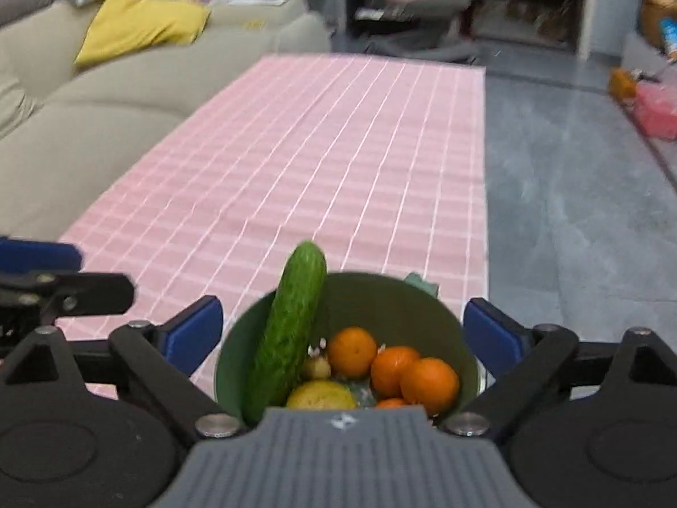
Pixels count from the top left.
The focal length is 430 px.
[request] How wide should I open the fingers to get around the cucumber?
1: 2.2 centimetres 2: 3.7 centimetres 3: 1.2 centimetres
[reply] 2
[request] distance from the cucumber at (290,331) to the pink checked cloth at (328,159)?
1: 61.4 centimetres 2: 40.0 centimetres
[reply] 2
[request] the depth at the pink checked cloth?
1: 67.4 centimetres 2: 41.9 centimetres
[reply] 1
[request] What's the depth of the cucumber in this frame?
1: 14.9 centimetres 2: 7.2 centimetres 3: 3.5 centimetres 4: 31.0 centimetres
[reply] 4
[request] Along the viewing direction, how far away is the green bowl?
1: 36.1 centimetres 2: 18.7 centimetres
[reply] 1
